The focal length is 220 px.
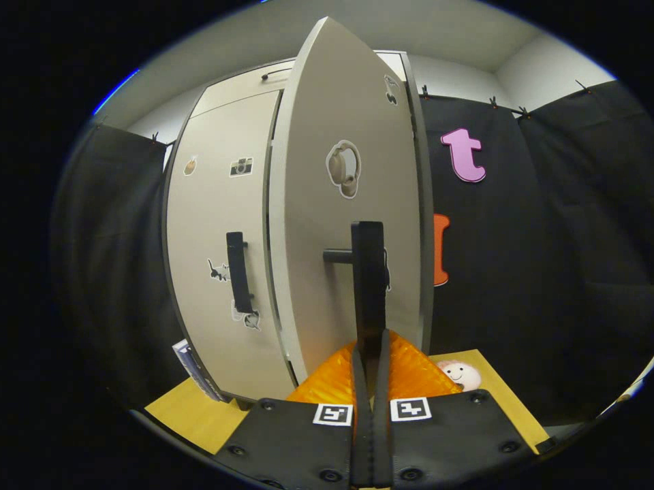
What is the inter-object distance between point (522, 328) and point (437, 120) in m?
0.833

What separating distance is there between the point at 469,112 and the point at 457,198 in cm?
36.6

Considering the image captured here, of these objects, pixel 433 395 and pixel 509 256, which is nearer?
pixel 433 395

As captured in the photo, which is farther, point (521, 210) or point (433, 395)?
point (521, 210)

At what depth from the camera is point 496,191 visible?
47.6 cm

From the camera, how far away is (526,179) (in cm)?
44.0

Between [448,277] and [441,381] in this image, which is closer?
[441,381]

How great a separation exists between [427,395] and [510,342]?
0.762 metres

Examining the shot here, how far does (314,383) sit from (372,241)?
3.40 inches

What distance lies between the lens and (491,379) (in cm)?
26.9

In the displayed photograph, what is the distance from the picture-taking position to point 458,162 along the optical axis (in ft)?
1.635

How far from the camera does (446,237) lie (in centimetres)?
52.2

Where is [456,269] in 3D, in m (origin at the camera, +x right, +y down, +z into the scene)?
(0.352, 0.076, 0.519)

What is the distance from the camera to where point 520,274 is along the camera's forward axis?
463 mm

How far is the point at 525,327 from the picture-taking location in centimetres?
45.2

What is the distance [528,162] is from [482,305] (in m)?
0.566

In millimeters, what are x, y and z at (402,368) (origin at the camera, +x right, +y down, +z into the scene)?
(34, 70, 87)

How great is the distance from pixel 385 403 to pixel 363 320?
5.3cm

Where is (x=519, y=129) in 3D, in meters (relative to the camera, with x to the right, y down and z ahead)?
(0.631, -0.477, 0.425)

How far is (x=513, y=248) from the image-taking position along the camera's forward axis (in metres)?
0.469

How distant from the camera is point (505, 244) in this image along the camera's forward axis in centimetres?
47.7
